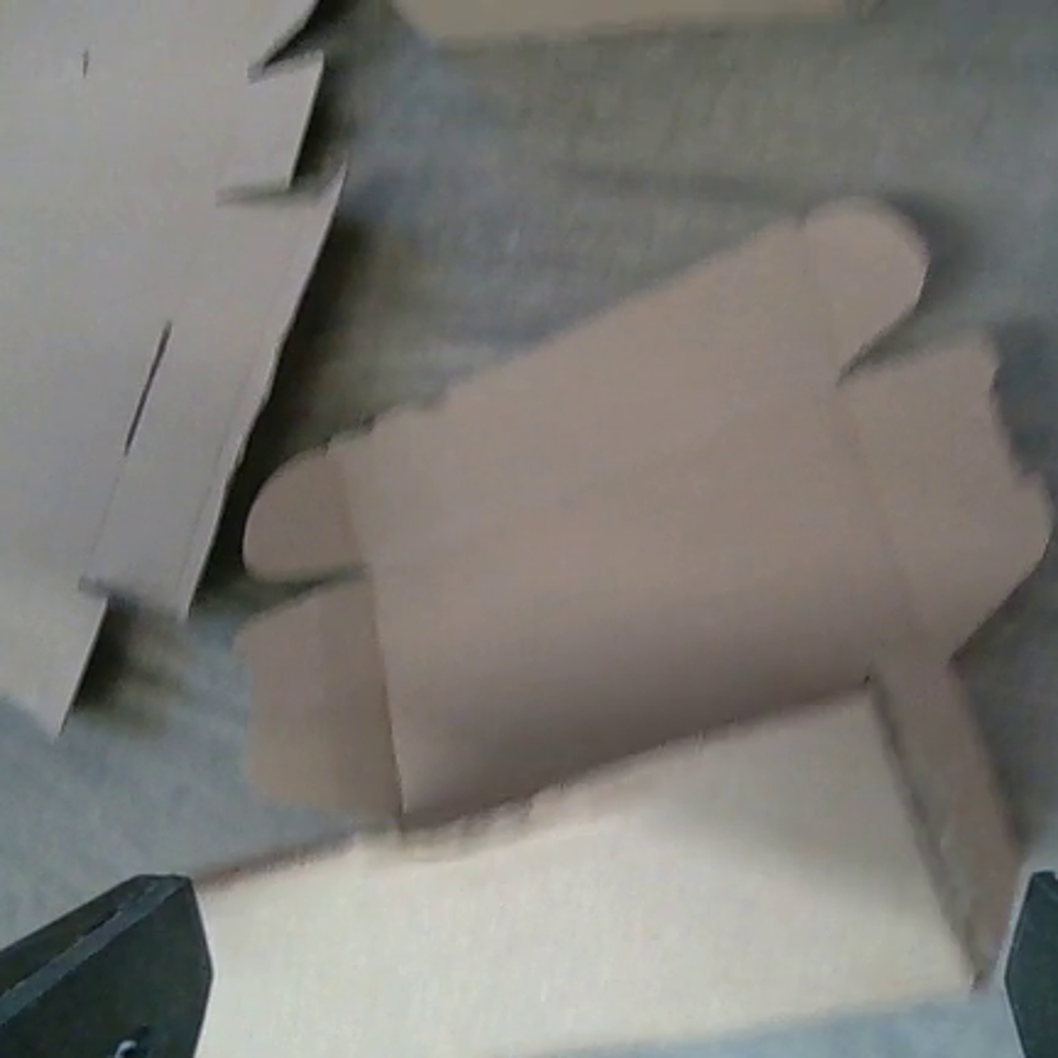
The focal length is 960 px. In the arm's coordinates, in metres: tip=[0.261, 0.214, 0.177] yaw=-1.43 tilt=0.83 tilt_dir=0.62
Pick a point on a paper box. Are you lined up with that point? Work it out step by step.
Paper box: at (682, 562)
Going straight down, the gripper lands at: (805, 905)
Error right in the picture ≈ -0.058 m
Error up in the picture ≈ 0.093 m
Picture right, in the arm's axes = (cos(yaw), sin(yaw)) = (cos(-1.43), sin(-1.43)) = (0.140, -0.990)
Picture up, in the arm's axes = (-sin(yaw), cos(yaw)) = (0.990, 0.140)
Move = error right · picture right + error up · picture up = -0.058 · (0.140, -0.990) + 0.093 · (0.990, 0.140) = (0.084, 0.070) m
Goal = tip + move = (0.261, 0.214) + (0.084, 0.070) = (0.345, 0.284) m
Length of the move = √(0.084² + 0.070²) = 0.109 m
Lined up (within 0.02 m)? 0.109 ≥ 0.02, so no
